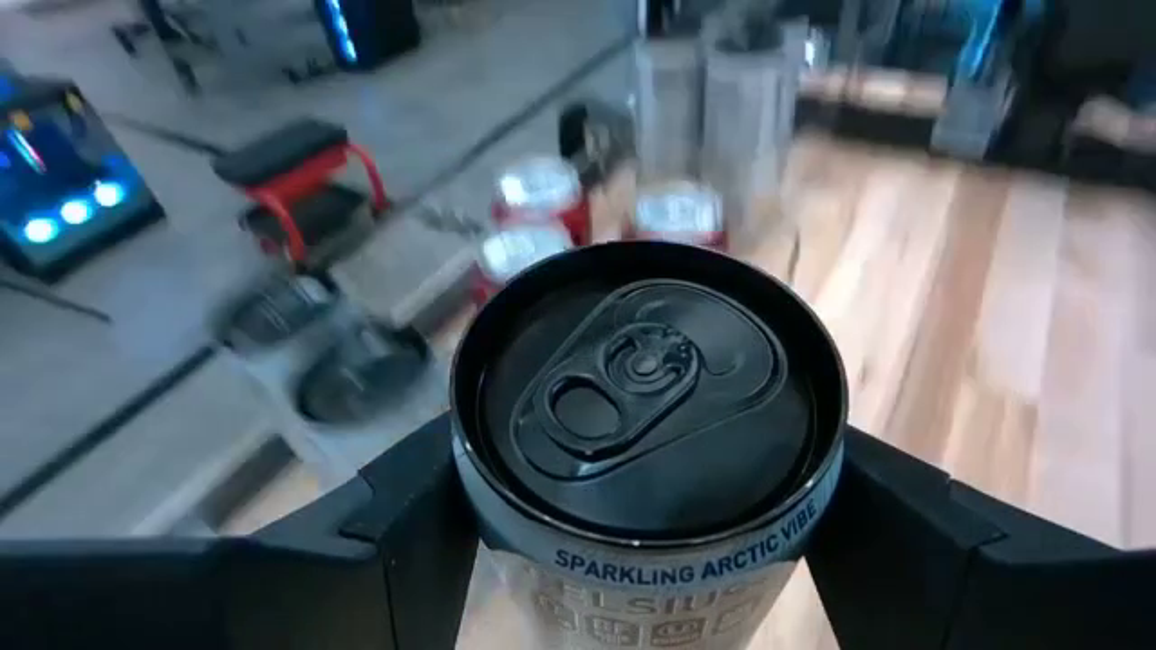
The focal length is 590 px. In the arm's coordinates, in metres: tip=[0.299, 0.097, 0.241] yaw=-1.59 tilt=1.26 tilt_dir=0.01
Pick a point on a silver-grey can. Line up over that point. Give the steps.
Silver-grey can: at (645, 425)
Spot straight below the gripper: (637, 432)
Offset right in the picture ~ 0.000 m
Offset up in the picture ~ -0.019 m
Picture right, in the arm's axes = (cos(yaw), sin(yaw)) = (cos(-1.59), sin(-1.59)) = (-0.019, -1.000)
Picture up, in the arm's axes = (-sin(yaw), cos(yaw)) = (1.000, -0.019)
Move = offset right * picture right + offset up * picture up = 0.000 * (-0.019, -1.000) + (-0.019) * (1.000, -0.019) = (-0.019, 0.000) m
Goal = tip + move = (0.299, 0.097) + (-0.019, 0.000) = (0.280, 0.097) m
Length of the move = sqrt((-0.019)**2 + 0.000**2) = 0.019 m
Already lined up (within 0.02 m)? 0.019 < 0.02, so yes
